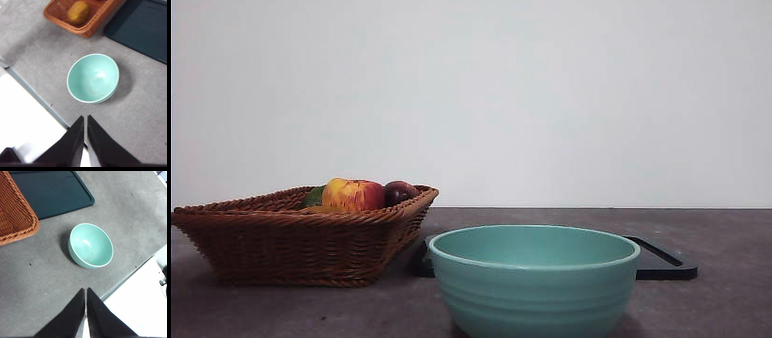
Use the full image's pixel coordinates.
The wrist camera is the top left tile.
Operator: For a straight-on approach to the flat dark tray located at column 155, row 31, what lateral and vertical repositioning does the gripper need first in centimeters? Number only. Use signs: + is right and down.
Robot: +17.7, -5.0
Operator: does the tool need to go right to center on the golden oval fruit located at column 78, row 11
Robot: No
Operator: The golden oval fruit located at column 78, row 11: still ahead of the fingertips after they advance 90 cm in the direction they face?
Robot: No
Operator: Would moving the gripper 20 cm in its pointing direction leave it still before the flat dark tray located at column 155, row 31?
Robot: Yes
